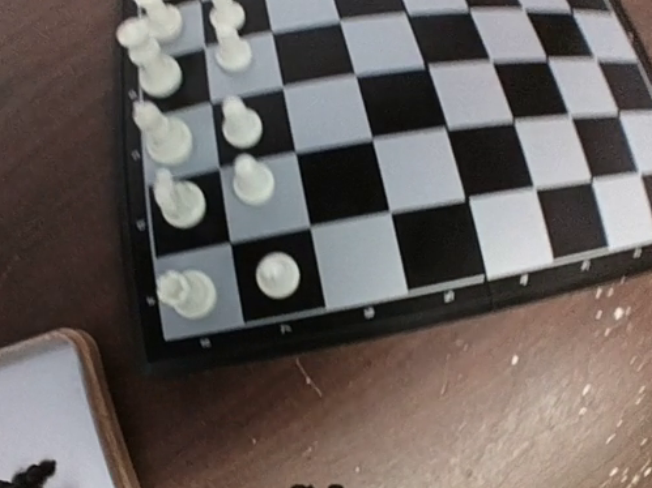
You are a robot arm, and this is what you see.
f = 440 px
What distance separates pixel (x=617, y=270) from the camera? 16.5 centimetres
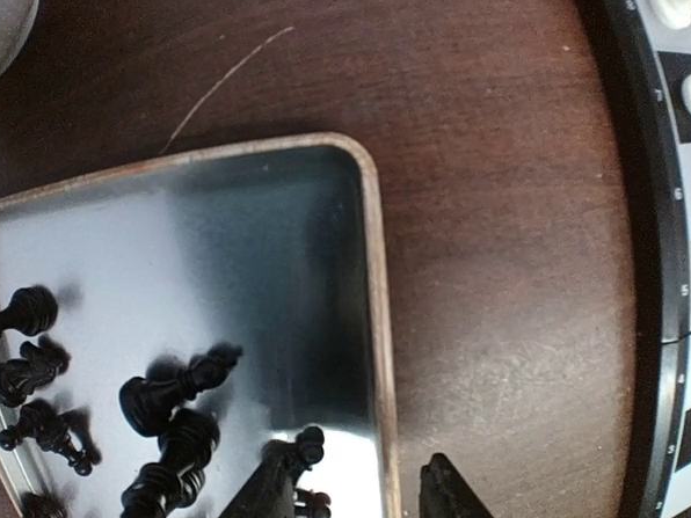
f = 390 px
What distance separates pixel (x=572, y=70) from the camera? 10.3 centimetres
